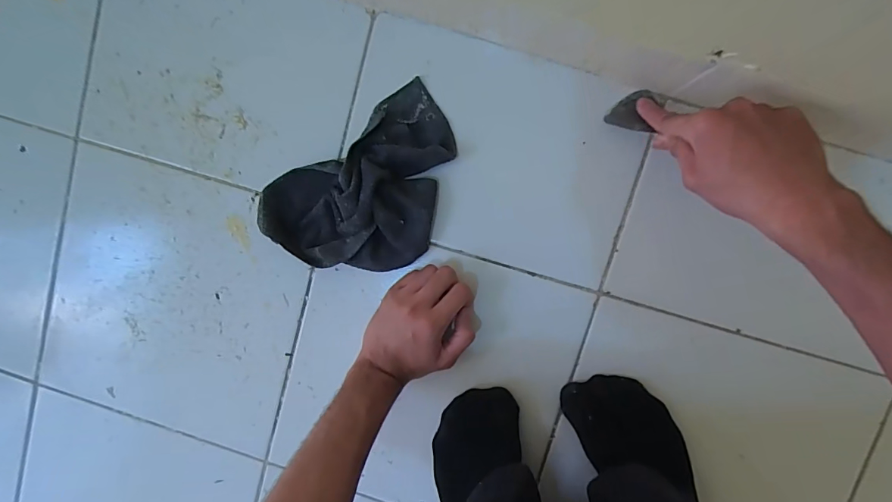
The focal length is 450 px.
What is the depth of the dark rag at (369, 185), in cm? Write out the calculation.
Opposite edges: (265, 236), (440, 108)
Real span ≈ 21.9 cm
Span in the image = √((440 - 265)² + (236 - 108)²) = 217 px
Distance = focal length · real span / span in the image = 450 · 21.9 / 217 = 45.4 cm
